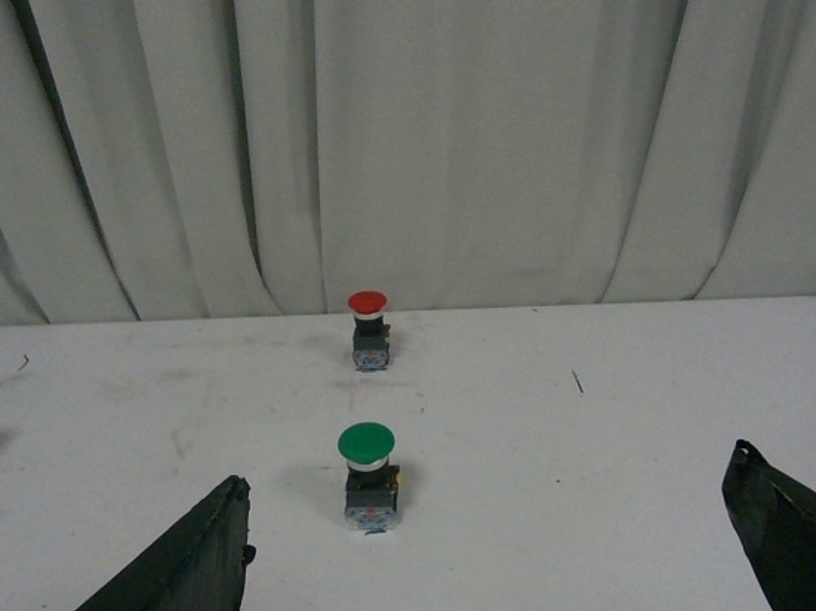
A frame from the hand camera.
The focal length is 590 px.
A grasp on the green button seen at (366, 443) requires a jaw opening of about 3.6 centimetres.
